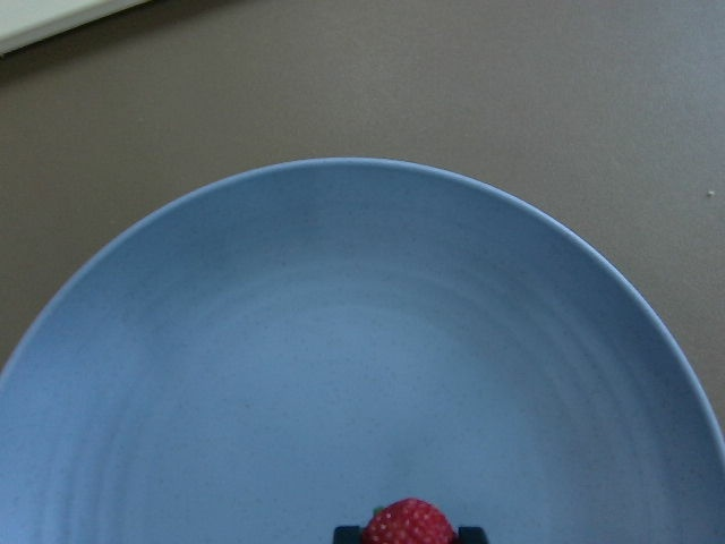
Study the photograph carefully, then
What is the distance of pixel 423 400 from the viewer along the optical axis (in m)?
0.181

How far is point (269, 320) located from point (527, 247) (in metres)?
0.094

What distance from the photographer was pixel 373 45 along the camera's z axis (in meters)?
0.227

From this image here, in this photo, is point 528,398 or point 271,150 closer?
point 528,398

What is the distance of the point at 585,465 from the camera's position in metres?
0.171

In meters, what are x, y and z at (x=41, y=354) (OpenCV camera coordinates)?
(-0.101, 0.026, 0.164)

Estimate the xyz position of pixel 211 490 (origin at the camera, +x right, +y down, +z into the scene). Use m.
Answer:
(-0.051, 0.073, 0.175)

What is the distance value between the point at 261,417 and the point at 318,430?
0.020 m

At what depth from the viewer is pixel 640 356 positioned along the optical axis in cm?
16.8

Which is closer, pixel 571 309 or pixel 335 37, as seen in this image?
pixel 571 309

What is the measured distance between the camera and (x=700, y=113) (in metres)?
0.214

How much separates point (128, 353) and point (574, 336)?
0.152m

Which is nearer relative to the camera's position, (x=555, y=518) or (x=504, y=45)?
(x=555, y=518)

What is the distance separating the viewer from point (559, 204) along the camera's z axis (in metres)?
0.203

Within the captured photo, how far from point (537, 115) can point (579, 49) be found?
3.8cm

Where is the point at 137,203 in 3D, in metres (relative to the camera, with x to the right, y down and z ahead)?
(-0.089, -0.026, 0.207)

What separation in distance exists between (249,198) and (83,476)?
0.107 metres

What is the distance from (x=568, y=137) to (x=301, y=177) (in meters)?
0.111

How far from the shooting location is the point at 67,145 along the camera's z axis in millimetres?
215

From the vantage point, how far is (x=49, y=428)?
16.8 cm

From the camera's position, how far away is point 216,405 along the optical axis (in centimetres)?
18.2
